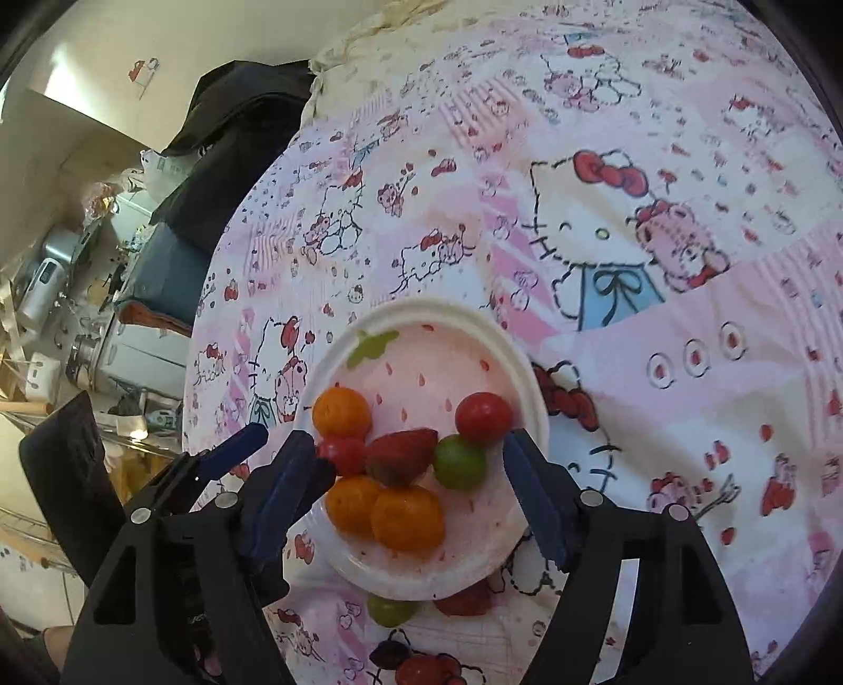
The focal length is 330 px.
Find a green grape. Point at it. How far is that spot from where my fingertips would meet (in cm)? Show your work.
Where the fingertips would meet: at (411, 439), depth ≈ 12.9 cm
Green grape: at (460, 462), depth ≈ 16.7 cm
Ahead = object depth - fingertip depth = 16.7 - 12.9 = 3.8 cm
Right of the fingertips ≈ 2.7 cm
Down from the fingertips ≈ 2.4 cm
Total distance = √(ahead² + right² + down²) = √(3.8² + 2.7² + 2.4²) = 5.2 cm
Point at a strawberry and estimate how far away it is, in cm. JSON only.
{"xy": [403, 456], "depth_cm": 15.7}
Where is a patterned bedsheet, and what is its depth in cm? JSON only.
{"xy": [659, 264], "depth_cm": 13.1}
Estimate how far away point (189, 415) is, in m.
0.374
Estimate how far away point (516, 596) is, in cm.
13.2
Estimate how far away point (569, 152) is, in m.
0.184
